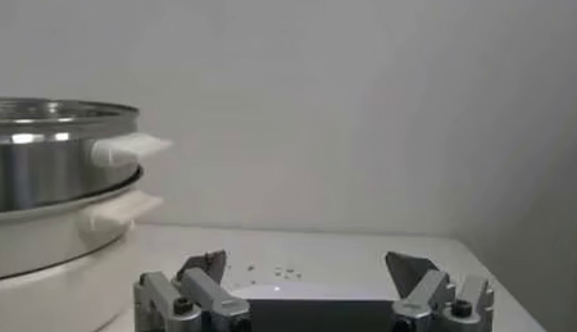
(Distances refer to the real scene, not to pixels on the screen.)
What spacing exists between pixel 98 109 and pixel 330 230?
0.435 metres

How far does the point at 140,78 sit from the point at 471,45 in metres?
0.541

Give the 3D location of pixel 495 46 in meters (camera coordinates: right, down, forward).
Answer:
(0.330, -0.190, 0.664)

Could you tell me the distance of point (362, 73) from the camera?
2.227 ft

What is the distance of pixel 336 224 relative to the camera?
0.747 m

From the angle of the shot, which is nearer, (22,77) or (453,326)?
(453,326)

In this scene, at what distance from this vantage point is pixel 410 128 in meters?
0.698

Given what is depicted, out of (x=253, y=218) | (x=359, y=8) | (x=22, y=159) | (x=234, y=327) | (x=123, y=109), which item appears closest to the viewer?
(x=234, y=327)

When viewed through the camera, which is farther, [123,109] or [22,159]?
[123,109]

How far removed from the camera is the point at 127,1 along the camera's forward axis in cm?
67.1

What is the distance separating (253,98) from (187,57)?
0.126m

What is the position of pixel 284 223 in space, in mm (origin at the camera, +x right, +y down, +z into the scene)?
(-8, 102, 751)

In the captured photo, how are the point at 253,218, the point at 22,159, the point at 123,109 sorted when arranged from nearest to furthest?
the point at 22,159
the point at 123,109
the point at 253,218

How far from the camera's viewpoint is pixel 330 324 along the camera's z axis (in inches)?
5.91

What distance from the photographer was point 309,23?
2.183 ft

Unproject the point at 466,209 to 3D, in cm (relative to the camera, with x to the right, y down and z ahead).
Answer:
(31.1, 7.6, 73.4)

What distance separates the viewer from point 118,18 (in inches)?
26.70

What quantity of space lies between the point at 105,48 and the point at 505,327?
70.0 centimetres

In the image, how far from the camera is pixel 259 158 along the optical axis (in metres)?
0.723

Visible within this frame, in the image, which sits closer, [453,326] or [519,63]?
[453,326]

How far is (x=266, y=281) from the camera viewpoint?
1.883ft

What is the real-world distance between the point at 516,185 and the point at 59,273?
0.693m

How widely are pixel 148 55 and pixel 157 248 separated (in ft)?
1.030
